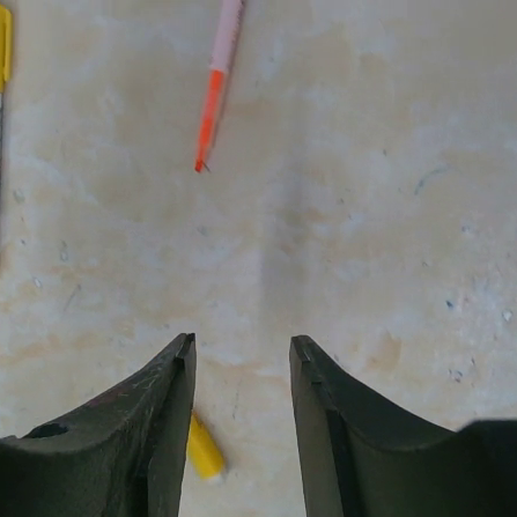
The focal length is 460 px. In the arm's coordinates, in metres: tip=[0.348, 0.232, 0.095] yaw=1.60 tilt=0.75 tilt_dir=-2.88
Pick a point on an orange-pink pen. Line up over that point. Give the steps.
Orange-pink pen: at (228, 29)
Spot straight below the gripper: (279, 299)
Error right in the picture ≈ -0.022 m
Error up in the picture ≈ 0.123 m
Picture right, in the arm's axes = (cos(yaw), sin(yaw)) = (cos(1.60), sin(1.60)) = (-0.029, 1.000)
Picture up, in the arm's axes = (-sin(yaw), cos(yaw)) = (-1.000, -0.029)
Move = error right * picture right + error up * picture up = -0.022 * (-0.029, 1.000) + 0.123 * (-1.000, -0.029) = (-0.122, -0.026) m
New position = tip + move = (0.348, 0.232) + (-0.122, -0.026) = (0.226, 0.206) m
Distance to move = sqrt((-0.122)^2 + (-0.026)^2) = 0.125 m
Lined up before the move (within 0.02 m)? 0.125 >= 0.02, so no
